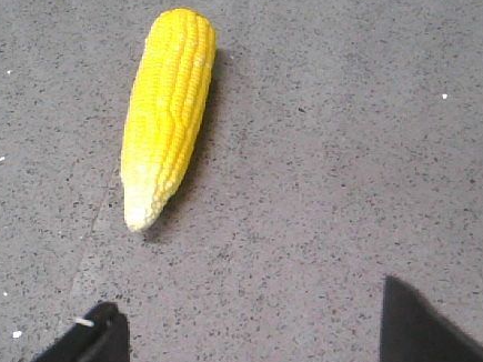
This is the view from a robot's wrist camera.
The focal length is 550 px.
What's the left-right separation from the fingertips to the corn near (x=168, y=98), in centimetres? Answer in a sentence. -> Measured left/right from the fingertips, the corn near (x=168, y=98) sits 5.5 centimetres left.
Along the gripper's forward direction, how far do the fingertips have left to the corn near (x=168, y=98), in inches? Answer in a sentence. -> Measured along the approach axis, the fingertips are short of the corn near (x=168, y=98) by 9.8 inches.
